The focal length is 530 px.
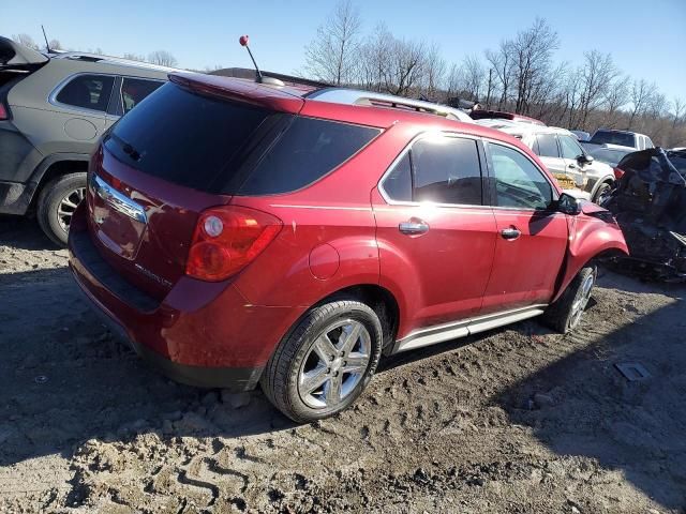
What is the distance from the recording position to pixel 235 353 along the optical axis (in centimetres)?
262

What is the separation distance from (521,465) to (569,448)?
433 millimetres

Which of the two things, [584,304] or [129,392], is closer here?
[129,392]

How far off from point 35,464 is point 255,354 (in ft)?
3.69

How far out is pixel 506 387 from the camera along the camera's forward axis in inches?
154

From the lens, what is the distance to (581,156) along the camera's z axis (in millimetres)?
9953

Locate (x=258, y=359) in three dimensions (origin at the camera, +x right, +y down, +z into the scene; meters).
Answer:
(-0.42, 0.52, 2.69)

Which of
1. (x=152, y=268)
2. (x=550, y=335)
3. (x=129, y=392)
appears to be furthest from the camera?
(x=550, y=335)

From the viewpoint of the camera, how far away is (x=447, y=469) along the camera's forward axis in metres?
2.92

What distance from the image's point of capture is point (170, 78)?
3287mm

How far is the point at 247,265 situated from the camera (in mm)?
2498

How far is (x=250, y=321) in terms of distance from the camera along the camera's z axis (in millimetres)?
2568

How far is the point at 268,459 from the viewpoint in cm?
276

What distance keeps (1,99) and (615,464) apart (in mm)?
5556

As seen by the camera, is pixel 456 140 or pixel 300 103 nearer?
pixel 300 103

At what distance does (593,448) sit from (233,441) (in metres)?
2.17

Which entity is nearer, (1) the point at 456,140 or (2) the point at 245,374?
(2) the point at 245,374

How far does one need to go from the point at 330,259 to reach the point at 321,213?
0.24m

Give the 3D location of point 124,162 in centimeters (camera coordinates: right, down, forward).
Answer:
(-118, -51, 290)

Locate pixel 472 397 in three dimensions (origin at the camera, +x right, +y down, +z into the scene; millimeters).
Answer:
(891, 972, 3682)

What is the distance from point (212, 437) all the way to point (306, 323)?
0.82 meters

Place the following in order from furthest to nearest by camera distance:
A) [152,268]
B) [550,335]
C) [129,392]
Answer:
[550,335] > [129,392] > [152,268]

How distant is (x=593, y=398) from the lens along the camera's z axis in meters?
3.88
